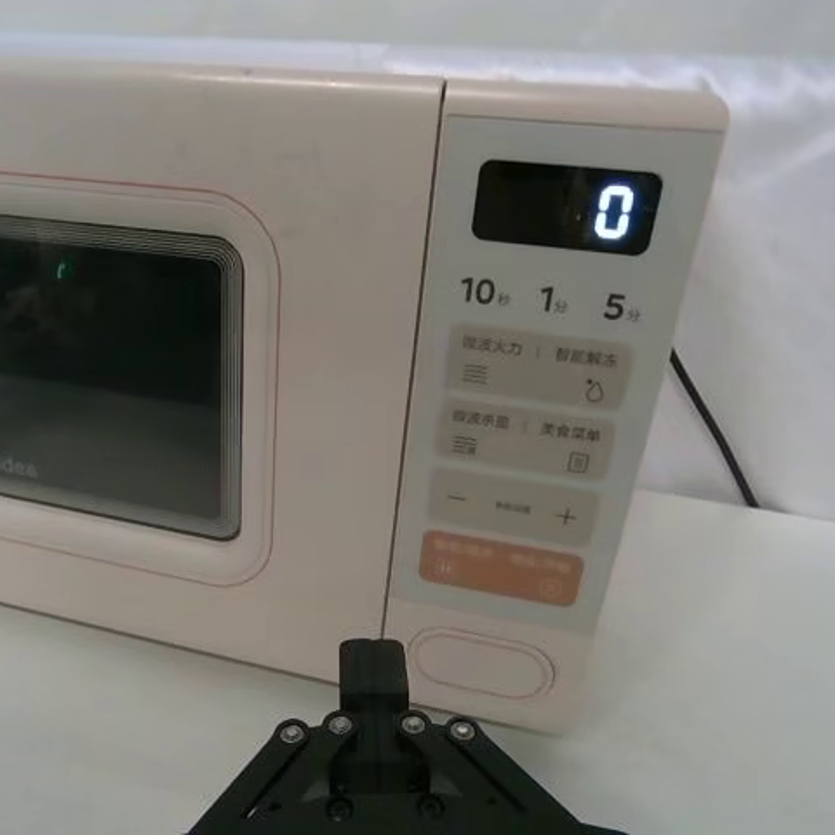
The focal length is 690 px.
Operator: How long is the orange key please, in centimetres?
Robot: ~5.7 centimeters.
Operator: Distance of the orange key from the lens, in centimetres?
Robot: ~25.6 centimeters.
